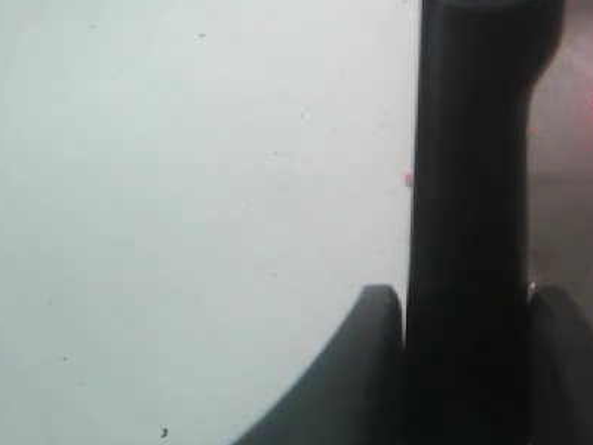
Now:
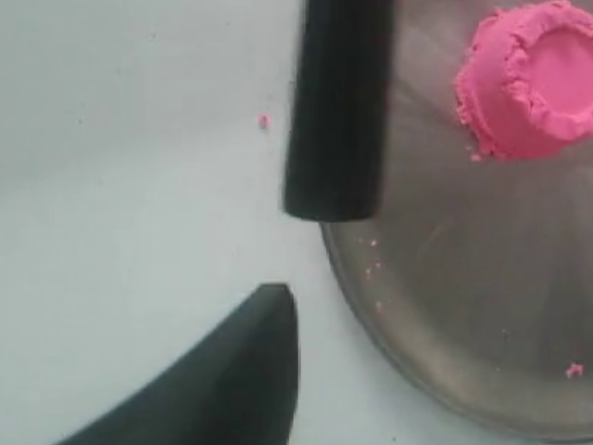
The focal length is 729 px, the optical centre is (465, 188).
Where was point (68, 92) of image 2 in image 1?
[235, 184]
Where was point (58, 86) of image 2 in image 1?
[226, 180]
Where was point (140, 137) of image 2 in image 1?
[299, 214]
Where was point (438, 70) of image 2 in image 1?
[576, 97]
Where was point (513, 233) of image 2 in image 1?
out of view
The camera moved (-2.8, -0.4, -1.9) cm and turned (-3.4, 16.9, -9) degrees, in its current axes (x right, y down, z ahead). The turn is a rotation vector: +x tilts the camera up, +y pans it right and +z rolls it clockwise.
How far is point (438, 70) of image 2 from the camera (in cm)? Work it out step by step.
Same point in image 1: (576, 97)
Lens distortion: small
Without the rotation = (576, 97) rotated by (3.4, -16.9, 9) degrees = (377, 55)
Disparity in x = 377 - 438 = -61 px
Pixels from centre = 377 - 465 = -88 px
Depth = (focal length · move right - pixels from centre · move ahead) / disparity = (729 · (-2.8) - (-88) · (-1.9)) / (-61) = (-2041.2 - 167.2) / (-61) = -2208.4 / (-61) = 36.2 cm
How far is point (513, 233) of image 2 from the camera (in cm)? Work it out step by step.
Same point in image 1: out of view, so can't triangulate
Depth ≈ 36.0 cm
